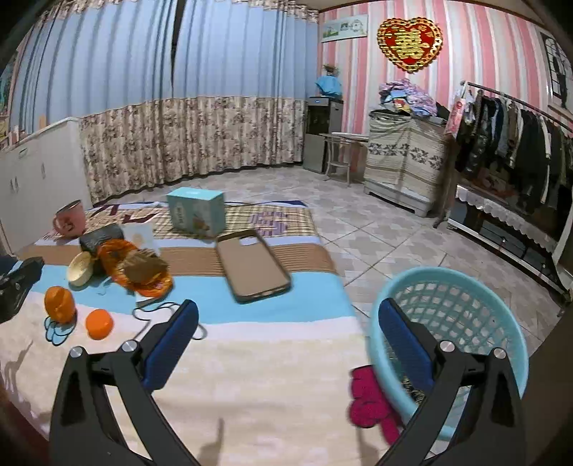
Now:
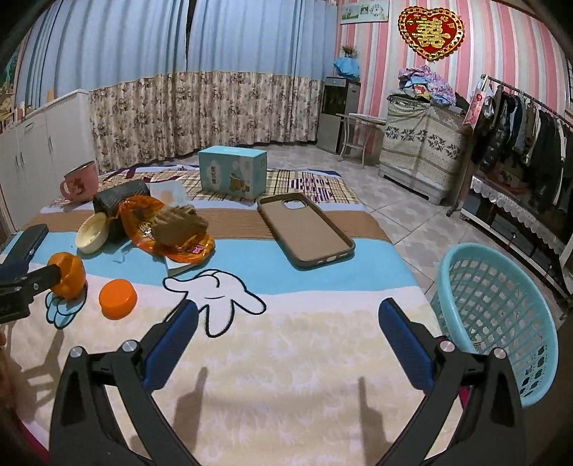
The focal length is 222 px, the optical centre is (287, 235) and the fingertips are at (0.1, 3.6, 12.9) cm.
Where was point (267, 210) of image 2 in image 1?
[222, 248]
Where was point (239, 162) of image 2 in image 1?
[198, 204]
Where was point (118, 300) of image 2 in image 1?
[100, 325]
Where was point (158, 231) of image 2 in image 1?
[128, 270]
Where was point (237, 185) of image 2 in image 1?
[199, 224]
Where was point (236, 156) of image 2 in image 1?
[195, 199]
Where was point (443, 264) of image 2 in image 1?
[383, 294]
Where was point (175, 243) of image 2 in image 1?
[142, 281]
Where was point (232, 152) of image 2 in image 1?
[193, 195]
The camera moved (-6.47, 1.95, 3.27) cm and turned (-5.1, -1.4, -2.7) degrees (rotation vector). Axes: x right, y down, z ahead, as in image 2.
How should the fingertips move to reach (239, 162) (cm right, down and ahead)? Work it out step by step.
Same point in image 1: (198, 204)
Lens distortion: too large to triangulate
Depth ≈ 30.9 cm
Right of the camera ≈ -7.0 cm
Down from the camera ≈ -10.8 cm
From the fingertips = (right, down, depth) - fingertips = (-7.0, -10.8, 30.9) - (0.1, 3.6, 12.9) = (-7.1, -14.4, 18.0) cm
Between the fingers? no
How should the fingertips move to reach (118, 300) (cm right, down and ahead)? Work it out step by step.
Same point in image 1: (100, 325)
Lens distortion: too large to triangulate
Depth ≈ 14.4 cm
Right of the camera ≈ -14.5 cm
Down from the camera ≈ 5.6 cm
From the fingertips = (right, down, depth) - fingertips = (-14.5, 5.6, 14.4) - (0.1, 3.6, 12.9) = (-14.6, 2.0, 1.5) cm
Between the fingers? no
